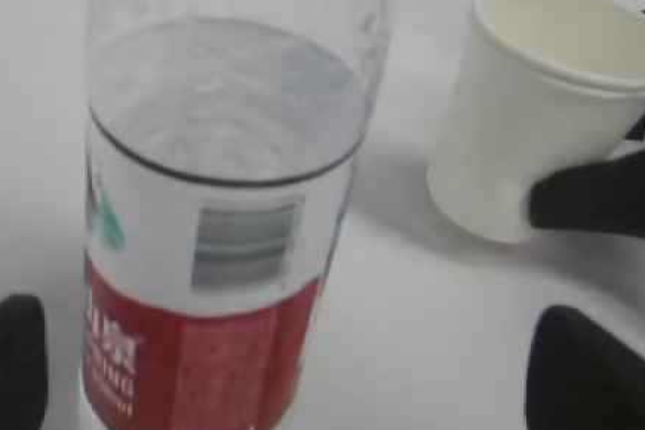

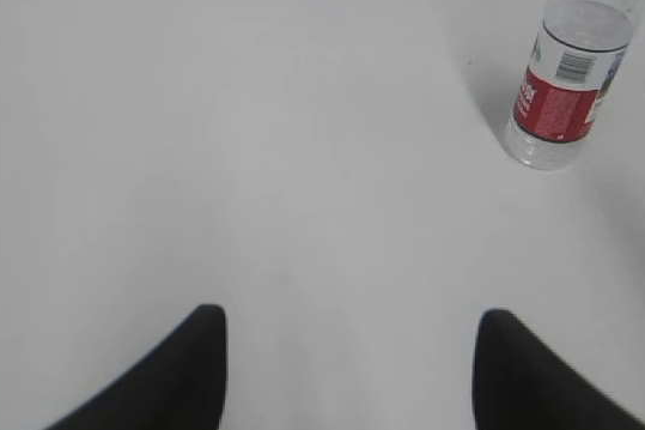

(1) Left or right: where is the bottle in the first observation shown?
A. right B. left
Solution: B
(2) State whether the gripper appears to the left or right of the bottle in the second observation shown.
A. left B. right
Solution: A
